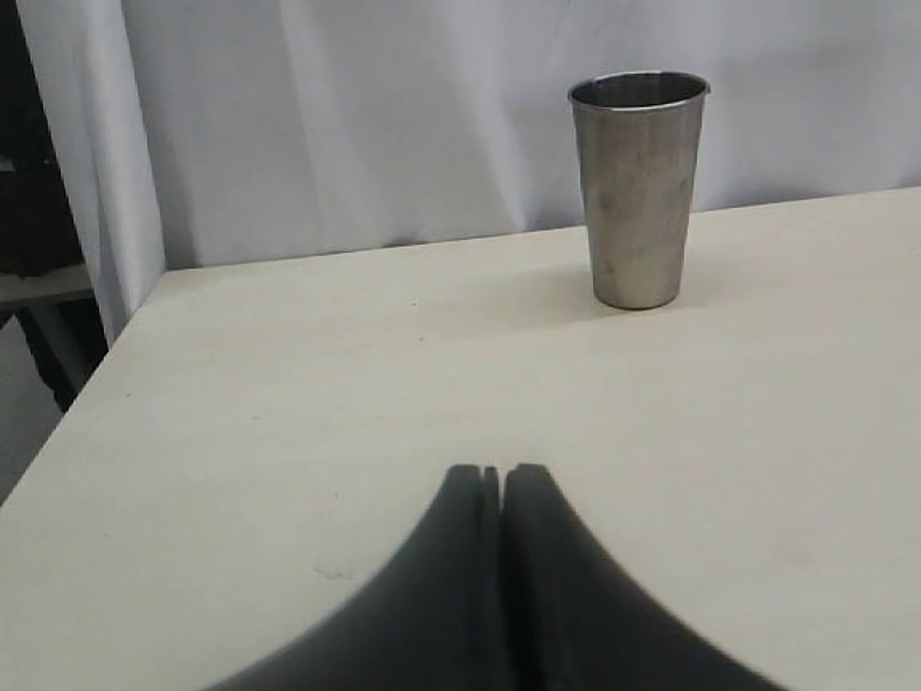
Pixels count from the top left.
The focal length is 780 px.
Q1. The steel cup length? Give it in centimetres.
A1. 16.0 cm

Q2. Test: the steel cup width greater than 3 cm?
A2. yes

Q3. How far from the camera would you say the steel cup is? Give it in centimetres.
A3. 49.5 cm

